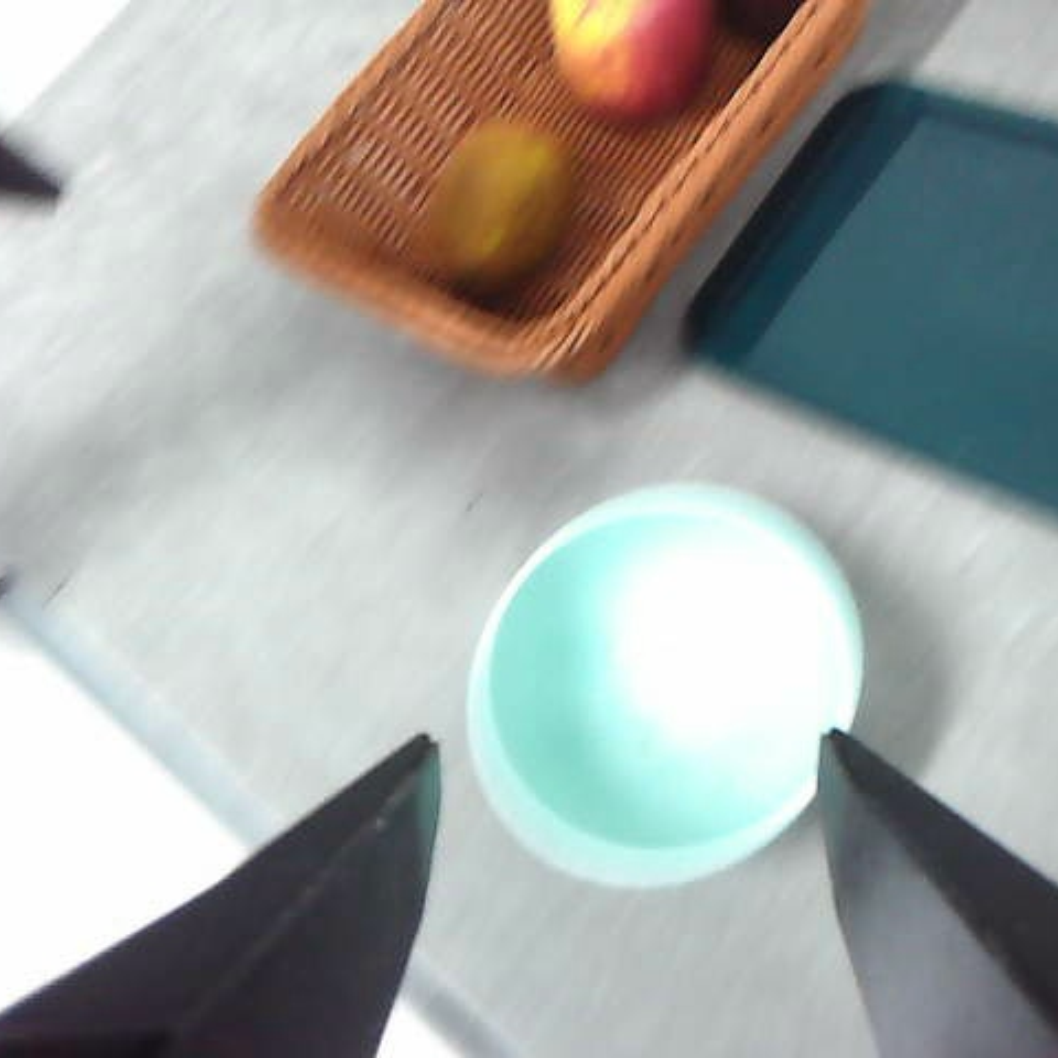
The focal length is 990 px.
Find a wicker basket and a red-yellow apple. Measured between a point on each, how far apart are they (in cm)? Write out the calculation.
Wicker basket: at (565, 186), depth ≈ 43.3 cm
Red-yellow apple: at (633, 42), depth ≈ 41.2 cm
Offset across the image ≈ 5.9 cm
Depth offset = 43.3 − 41.2 = 2.1 cm
Straight-line distance = √(offset across the image² + depth offset²) = √(5.9² + 2.1²) = 6.3 cm
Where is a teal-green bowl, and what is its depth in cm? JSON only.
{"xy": [666, 682], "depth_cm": 35.9}
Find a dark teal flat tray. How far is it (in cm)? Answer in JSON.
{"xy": [1050, 311], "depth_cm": 36.9}
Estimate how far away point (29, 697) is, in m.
0.443
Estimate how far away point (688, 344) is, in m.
0.414
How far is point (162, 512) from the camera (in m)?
0.469
